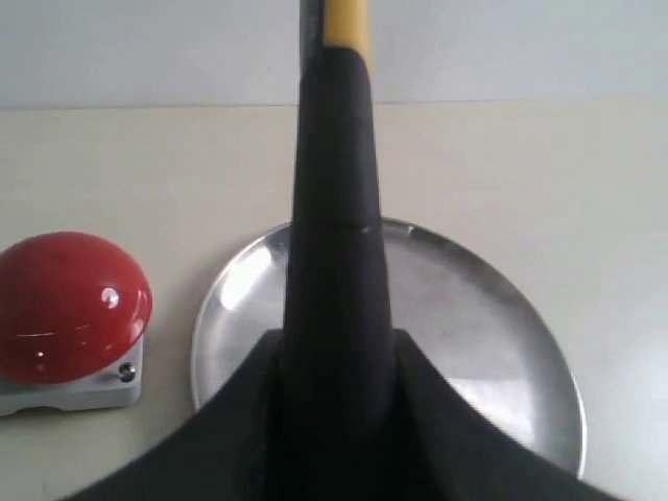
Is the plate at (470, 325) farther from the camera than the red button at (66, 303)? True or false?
true
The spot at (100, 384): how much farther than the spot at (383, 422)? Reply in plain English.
In this image, the spot at (100, 384) is behind the spot at (383, 422) by roughly 20.1 centimetres.
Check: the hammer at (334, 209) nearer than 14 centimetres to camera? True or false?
true
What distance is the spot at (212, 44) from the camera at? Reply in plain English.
In camera coordinates, the spot at (212, 44) has a depth of 47.0 centimetres.
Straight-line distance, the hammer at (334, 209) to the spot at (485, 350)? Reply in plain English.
The distance separating the hammer at (334, 209) and the spot at (485, 350) is roughly 32.6 centimetres.
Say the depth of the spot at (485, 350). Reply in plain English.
The spot at (485, 350) lies at roughly 38.5 centimetres from the camera.
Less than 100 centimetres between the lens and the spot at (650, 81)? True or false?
true
